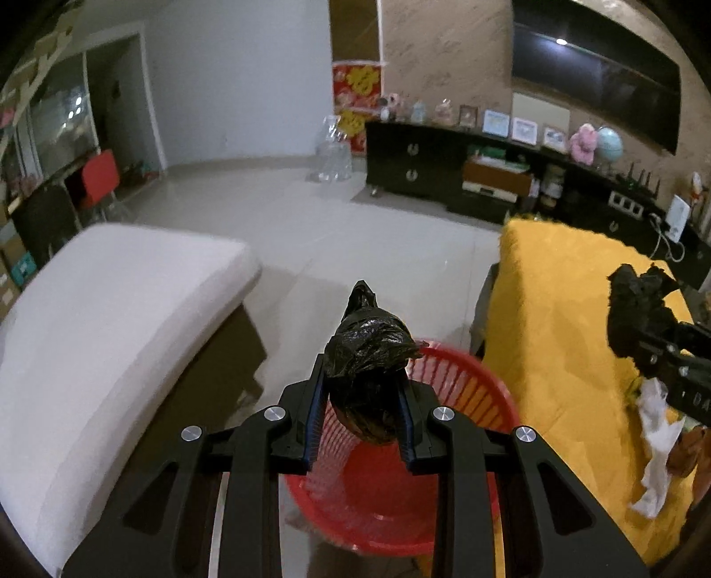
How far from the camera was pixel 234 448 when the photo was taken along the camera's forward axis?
65mm

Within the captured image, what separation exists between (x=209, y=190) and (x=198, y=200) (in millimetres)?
155

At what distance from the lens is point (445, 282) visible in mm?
955

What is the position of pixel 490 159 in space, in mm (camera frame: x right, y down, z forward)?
(671, -680, 1130)

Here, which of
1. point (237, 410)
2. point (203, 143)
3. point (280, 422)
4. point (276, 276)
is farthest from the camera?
point (203, 143)

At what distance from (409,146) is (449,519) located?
55.04 inches

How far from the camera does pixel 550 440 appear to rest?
0.628 ft

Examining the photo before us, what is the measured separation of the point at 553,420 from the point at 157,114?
3866 millimetres

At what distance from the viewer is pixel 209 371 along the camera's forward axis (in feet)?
1.305

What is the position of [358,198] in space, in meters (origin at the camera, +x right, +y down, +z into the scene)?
(0.015, -0.542, 1.466)

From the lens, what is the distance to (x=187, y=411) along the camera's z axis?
0.356 m

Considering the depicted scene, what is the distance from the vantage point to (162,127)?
85.29 inches

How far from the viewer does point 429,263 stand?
1.037m

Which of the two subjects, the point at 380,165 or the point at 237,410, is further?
the point at 380,165

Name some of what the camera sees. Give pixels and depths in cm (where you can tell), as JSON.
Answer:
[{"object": "yellow table", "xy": [555, 303], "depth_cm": 32.3}, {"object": "white cushioned bench", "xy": [111, 311]}, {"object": "black TV cabinet", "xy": [431, 164], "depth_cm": 121.0}, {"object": "small knotted black bag", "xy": [366, 355], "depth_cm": 10.0}, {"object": "red basket", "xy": [393, 489]}]

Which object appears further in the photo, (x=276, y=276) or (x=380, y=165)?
(x=380, y=165)

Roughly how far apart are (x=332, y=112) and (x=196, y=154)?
1707 mm

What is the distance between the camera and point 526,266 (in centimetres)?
38.2
